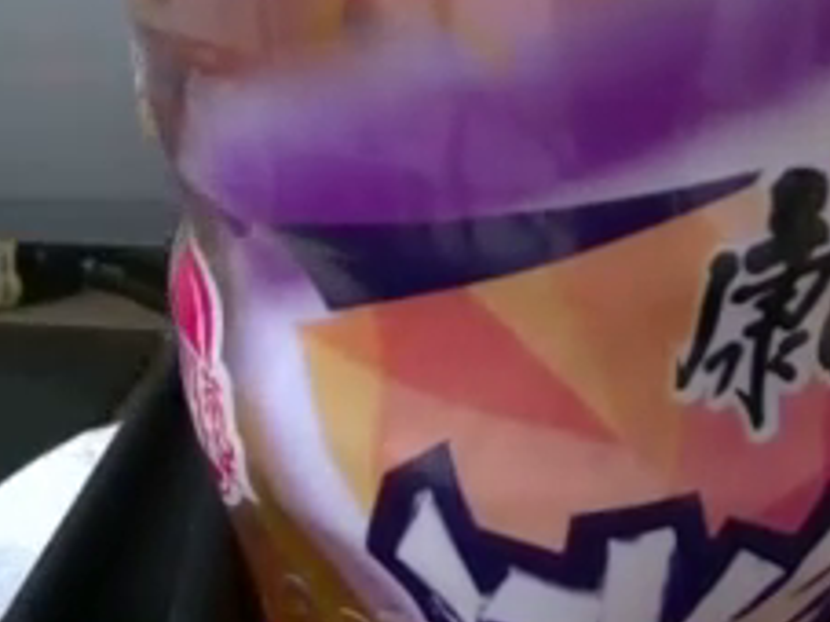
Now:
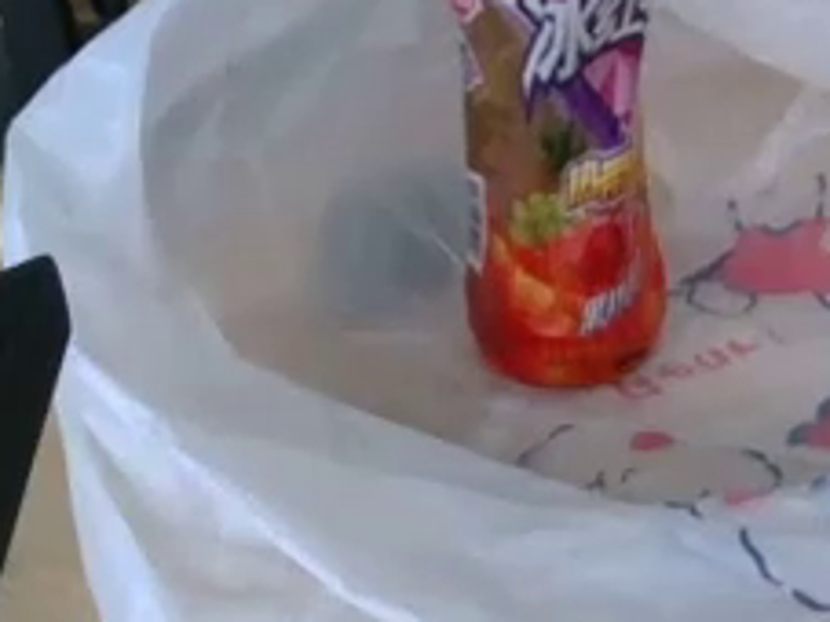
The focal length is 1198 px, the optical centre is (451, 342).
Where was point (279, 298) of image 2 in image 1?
out of view
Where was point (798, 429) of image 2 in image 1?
out of view
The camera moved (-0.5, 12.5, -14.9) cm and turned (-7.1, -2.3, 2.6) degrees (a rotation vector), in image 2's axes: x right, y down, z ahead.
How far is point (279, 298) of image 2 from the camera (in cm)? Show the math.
In image 1: out of view, so can't triangulate
Depth ~ 38.6 cm
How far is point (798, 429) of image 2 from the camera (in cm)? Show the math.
In image 1: out of view, so can't triangulate
Depth ~ 34.9 cm
